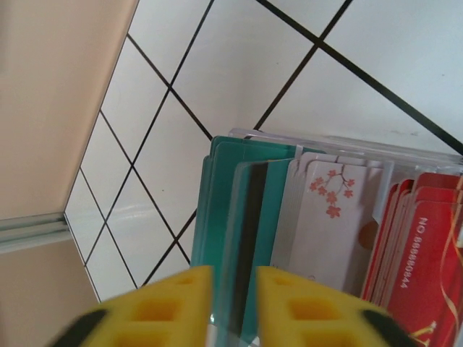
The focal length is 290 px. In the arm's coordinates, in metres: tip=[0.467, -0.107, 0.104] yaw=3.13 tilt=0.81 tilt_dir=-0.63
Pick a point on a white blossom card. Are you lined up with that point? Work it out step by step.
White blossom card: at (326, 217)
Where the gripper would land if lowered vertically: (287, 255)
Gap right in the picture ≈ 0.015 m
Gap up in the picture ≈ 0.016 m
Picture right, in the arm's axes = (cos(yaw), sin(yaw)) = (cos(3.13), sin(3.13)) = (-1.000, 0.012)
Picture up, in the arm's axes = (-sin(yaw), cos(yaw)) = (-0.012, -1.000)
Move = gap right * picture right + gap up * picture up = 0.015 * (-1.000, 0.012) + 0.016 * (-0.012, -1.000) = (-0.015, -0.016) m
New position = tip + move = (0.467, -0.107) + (-0.015, -0.016) = (0.452, -0.123) m
Length of the move = sqrt((-0.015)^2 + (-0.016)^2) = 0.022 m
Lined up (within 0.02 m)? 0.022 >= 0.02, so no
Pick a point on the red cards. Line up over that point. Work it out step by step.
Red cards: at (427, 245)
Where the gripper would land if lowered vertically: (287, 255)
Gap right in the picture ≈ 0.048 m
Gap up in the picture ≈ 0.010 m
Picture right, in the arm's axes = (cos(yaw), sin(yaw)) = (cos(3.13), sin(3.13)) = (-1.000, 0.012)
Picture up, in the arm's axes = (-sin(yaw), cos(yaw)) = (-0.012, -1.000)
Move = gap right * picture right + gap up * picture up = 0.048 * (-1.000, 0.012) + 0.010 * (-0.012, -1.000) = (-0.048, -0.009) m
New position = tip + move = (0.467, -0.107) + (-0.048, -0.009) = (0.419, -0.116) m
Length of the move = sqrt((-0.048)^2 + (-0.009)^2) = 0.049 m
Lined up before the move (within 0.02 m)? 0.049 >= 0.02, so no
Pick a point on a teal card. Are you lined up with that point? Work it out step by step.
Teal card: at (244, 238)
Where the gripper would land if lowered vertically: (287, 255)
Gap right in the picture ≈ -0.013 m
Gap up in the picture ≈ 0.007 m
Picture right, in the arm's axes = (cos(yaw), sin(yaw)) = (cos(3.13), sin(3.13)) = (-1.000, 0.012)
Picture up, in the arm's axes = (-sin(yaw), cos(yaw)) = (-0.012, -1.000)
Move = gap right * picture right + gap up * picture up = -0.013 * (-1.000, 0.012) + 0.007 * (-0.012, -1.000) = (0.013, -0.007) m
New position = tip + move = (0.467, -0.107) + (0.013, -0.007) = (0.480, -0.114) m
Length of the move = sqrt(0.013^2 + (-0.007)^2) = 0.015 m
Lined up (within 0.02 m)? 0.015 < 0.02, so yes
